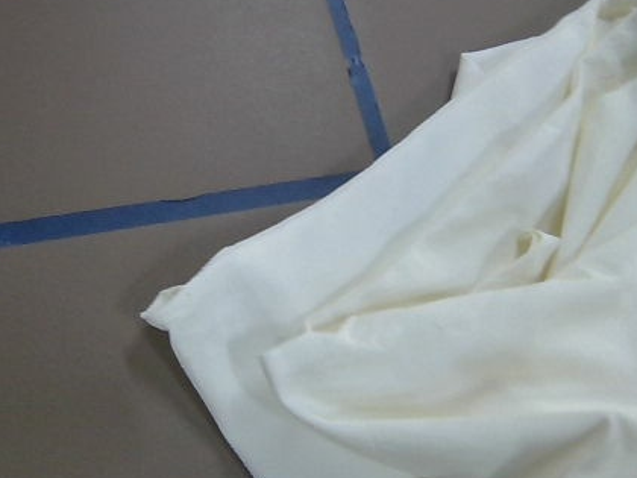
The picture puts the spot at pixel 257,302 at a depth of 10.8 in.
Along the camera's viewing axis, the spot at pixel 50,15 is 11.7 in out.
A straight line from the spot at pixel 58,293 to the spot at pixel 382,427 would be 5.3 in long.
The depth of the spot at pixel 346,149 is 12.7 in.
Between the spot at pixel 58,293 and the spot at pixel 478,46, the one that lies farther from the camera is the spot at pixel 478,46.
The distance between the lens and the spot at pixel 522,401 is 11.7 in.
Seen from the camera, the spot at pixel 382,427 lies at a depth of 10.8 in.
